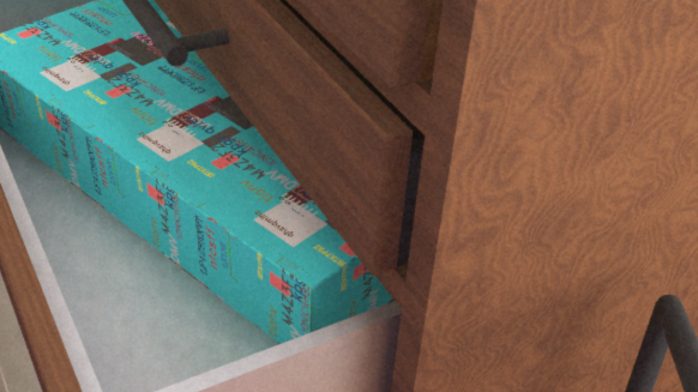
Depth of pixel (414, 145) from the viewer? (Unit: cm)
about 32.9 cm
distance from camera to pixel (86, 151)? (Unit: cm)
about 49.9 cm
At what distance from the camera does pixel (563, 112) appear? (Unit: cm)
about 31.1 cm
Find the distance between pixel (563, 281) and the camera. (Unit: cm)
about 38.7 cm
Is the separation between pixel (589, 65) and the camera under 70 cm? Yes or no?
yes
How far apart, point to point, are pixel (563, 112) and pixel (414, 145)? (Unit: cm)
about 5.8 cm
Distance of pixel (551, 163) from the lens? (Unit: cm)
about 32.7 cm
